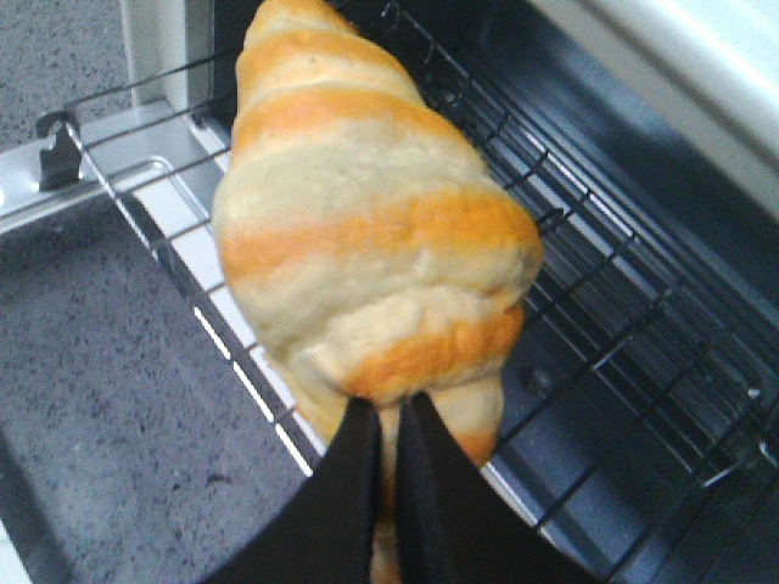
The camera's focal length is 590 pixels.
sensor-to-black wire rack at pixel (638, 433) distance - 254 millimeters
